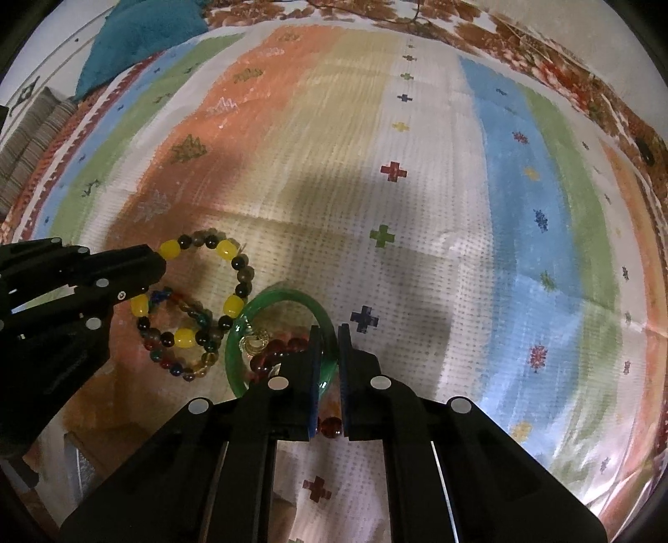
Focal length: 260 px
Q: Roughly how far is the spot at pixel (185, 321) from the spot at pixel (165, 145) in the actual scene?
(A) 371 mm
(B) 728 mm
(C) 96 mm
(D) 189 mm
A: (D) 189 mm
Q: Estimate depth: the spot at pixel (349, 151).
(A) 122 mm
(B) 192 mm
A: (B) 192 mm
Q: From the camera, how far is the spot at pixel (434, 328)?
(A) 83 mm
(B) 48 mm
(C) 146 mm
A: (C) 146 mm
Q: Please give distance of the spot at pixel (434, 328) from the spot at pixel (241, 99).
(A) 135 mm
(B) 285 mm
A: (B) 285 mm
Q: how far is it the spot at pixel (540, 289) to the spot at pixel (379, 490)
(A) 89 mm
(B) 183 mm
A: (B) 183 mm
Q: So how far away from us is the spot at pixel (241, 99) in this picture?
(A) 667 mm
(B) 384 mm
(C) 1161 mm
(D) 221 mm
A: (D) 221 mm
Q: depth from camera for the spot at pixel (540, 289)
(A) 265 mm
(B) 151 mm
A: (B) 151 mm
